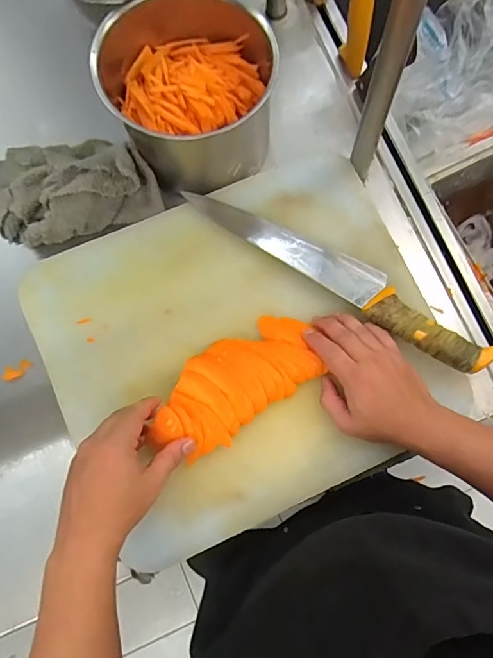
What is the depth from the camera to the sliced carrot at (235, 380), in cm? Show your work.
Edge pixels: (153, 445), (308, 327)
Physical size across the line of sight ≈ 19.4 cm
Apparent size = √((308 - 153)² + (445 - 327)²) = 195 px
Focal length ≈ 460 px
Depth = focal length · physical size / apparent size = 460 · 19.4 / 195 = 45.8 cm
